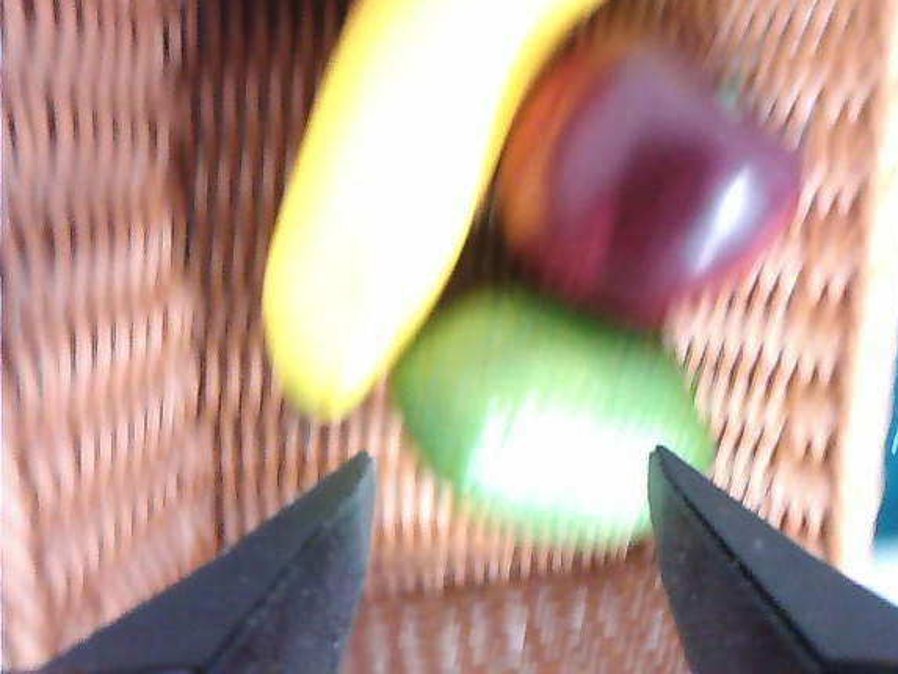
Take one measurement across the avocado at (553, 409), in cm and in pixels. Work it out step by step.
Real span ≈ 5.7 cm
Endpoints: (464, 501), (631, 331)
Span in pixels = √((631 - 464)² + (501 - 331)²) = 238 px
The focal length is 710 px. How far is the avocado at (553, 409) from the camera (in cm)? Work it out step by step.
Depth = focal length · real span / span in pixels = 710 · 5.7 / 238 = 17.0 cm
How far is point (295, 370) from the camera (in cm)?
15.3
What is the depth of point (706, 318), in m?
0.199
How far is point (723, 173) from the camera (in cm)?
13.9
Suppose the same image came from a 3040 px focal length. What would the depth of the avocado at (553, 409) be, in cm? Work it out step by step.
Depth = focal length · real span / span in pixels = 3040 · 5.7 / 238 = 72.8 cm
